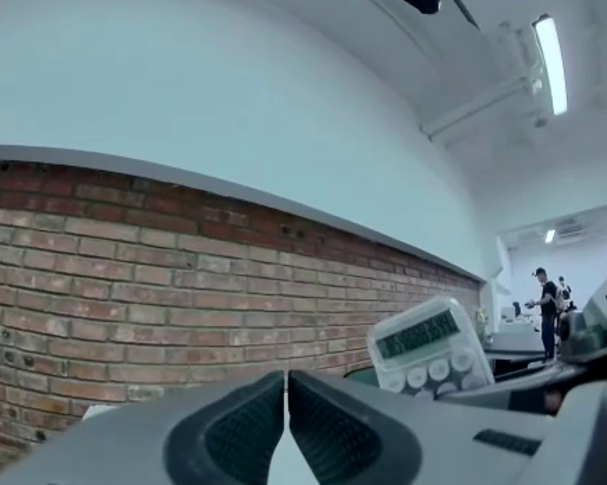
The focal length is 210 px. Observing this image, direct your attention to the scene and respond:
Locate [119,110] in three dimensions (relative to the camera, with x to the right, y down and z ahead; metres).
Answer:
(-0.507, -0.398, 0.430)

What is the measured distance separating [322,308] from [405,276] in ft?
2.353

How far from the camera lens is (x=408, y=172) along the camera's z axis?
1.348 m

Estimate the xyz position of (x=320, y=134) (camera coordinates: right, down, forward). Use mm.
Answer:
(80, -472, 886)

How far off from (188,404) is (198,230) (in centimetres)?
64.7

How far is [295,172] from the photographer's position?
74.0cm

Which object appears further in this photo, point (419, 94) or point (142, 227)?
point (419, 94)

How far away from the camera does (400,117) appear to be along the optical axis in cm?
159.4

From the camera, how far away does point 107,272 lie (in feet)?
1.438

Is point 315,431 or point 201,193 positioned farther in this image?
point 201,193

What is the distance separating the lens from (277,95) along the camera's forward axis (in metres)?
0.802

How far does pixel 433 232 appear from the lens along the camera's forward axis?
1373mm

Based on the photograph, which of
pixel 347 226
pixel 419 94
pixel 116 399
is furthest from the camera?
pixel 419 94

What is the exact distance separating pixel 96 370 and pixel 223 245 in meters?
0.533

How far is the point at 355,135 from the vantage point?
105.9 cm

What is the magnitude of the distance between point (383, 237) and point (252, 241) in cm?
64.2

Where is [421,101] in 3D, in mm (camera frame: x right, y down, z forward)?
(1214, -1473, 1874)

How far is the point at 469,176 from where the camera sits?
2.995 meters

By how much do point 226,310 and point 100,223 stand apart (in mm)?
465

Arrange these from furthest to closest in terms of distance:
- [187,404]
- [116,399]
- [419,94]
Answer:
[419,94] > [116,399] > [187,404]

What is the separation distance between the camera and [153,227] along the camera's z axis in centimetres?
54.5

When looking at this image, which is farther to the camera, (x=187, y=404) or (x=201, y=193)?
(x=201, y=193)

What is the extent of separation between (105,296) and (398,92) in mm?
2602
